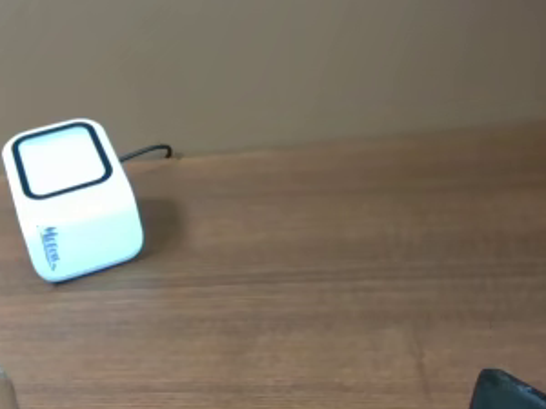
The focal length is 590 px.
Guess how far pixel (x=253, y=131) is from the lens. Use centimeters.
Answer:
~61.7 cm
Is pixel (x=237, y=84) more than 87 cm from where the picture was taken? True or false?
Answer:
False
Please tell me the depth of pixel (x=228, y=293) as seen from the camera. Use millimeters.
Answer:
~418 mm
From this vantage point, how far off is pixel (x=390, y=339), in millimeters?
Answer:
~369 mm
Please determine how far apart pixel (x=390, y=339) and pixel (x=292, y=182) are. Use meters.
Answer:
~0.216 m
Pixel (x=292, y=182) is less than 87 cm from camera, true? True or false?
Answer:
True
